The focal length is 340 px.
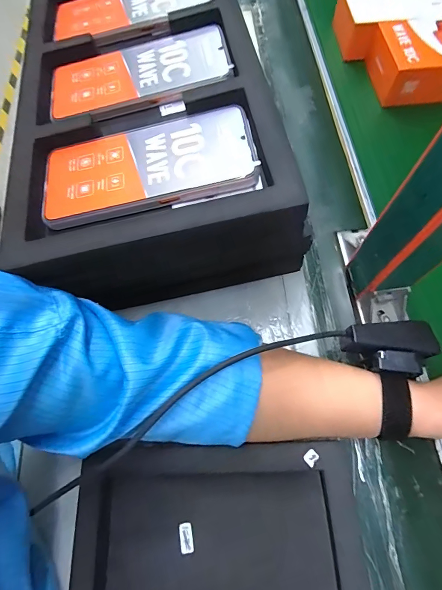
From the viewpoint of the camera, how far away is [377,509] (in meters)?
0.30

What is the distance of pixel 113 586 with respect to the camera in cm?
29.2

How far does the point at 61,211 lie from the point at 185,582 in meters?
0.31

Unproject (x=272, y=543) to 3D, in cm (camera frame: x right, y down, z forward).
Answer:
(4.0, 19.2, 28.3)

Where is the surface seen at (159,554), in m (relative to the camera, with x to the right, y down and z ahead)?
(-0.050, 0.210, 0.295)

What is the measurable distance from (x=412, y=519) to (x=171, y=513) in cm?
19.8

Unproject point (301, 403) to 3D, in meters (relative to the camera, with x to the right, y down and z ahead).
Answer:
(0.063, 0.083, 0.273)

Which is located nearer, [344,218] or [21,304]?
[21,304]

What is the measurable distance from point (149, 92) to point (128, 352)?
227 mm

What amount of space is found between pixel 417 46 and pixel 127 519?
0.61 metres

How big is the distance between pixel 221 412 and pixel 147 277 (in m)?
0.12

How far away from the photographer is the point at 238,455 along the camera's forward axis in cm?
29.2

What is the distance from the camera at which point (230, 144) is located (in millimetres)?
252

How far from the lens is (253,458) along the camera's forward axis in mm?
290

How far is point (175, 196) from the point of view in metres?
0.25

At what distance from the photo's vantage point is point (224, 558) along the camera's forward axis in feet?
0.94

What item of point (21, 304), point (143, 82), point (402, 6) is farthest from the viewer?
point (402, 6)

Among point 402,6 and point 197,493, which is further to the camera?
point 402,6

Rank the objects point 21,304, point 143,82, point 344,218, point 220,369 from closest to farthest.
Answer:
point 21,304 → point 220,369 → point 143,82 → point 344,218

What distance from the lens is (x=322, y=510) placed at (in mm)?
277

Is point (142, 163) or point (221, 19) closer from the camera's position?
point (142, 163)

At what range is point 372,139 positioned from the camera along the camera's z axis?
49.8cm

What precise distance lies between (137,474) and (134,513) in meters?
0.04
